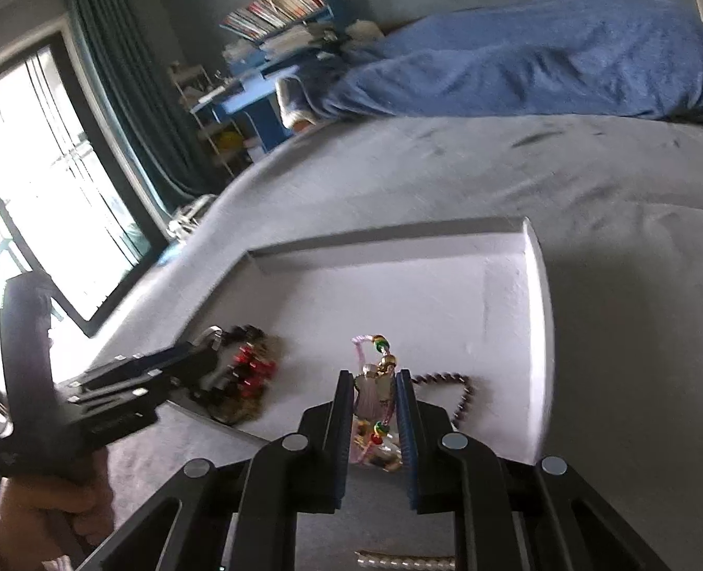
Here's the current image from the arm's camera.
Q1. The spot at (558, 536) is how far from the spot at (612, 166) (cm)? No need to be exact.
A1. 45 cm.

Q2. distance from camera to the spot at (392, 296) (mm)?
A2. 256 mm.

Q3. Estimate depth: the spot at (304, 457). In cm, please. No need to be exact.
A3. 7 cm.

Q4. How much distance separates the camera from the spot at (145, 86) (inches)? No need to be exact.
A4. 55 in.

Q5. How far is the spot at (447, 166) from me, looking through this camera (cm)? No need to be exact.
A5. 43 cm.

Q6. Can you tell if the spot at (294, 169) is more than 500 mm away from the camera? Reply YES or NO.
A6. YES.

